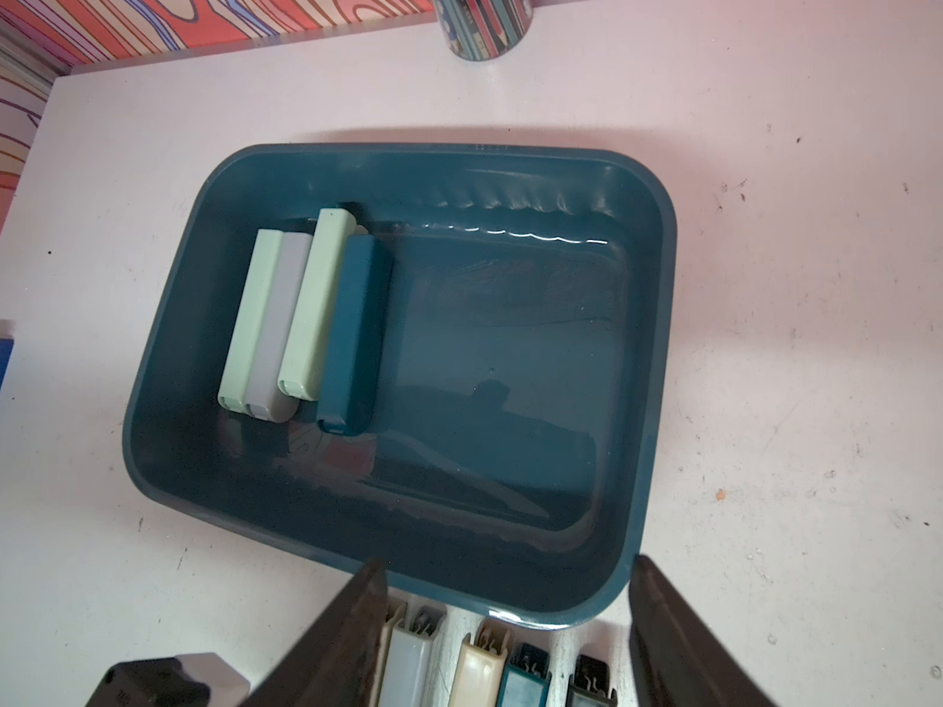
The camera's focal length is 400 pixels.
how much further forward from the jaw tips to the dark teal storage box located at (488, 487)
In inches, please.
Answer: ~5.9 in
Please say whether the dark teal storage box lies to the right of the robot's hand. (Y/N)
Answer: N
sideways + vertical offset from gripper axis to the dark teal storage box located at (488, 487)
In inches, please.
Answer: 0.8 in to the left, 4.6 in down
